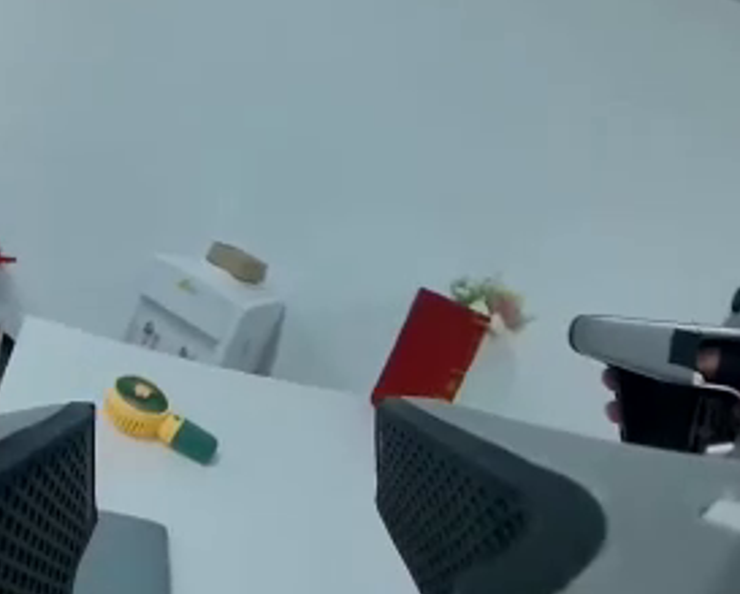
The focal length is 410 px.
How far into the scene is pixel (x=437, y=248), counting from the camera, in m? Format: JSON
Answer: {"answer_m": 1.110}
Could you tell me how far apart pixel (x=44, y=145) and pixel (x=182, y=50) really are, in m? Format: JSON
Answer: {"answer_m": 0.775}
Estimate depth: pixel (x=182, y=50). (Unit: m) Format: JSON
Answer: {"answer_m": 1.179}
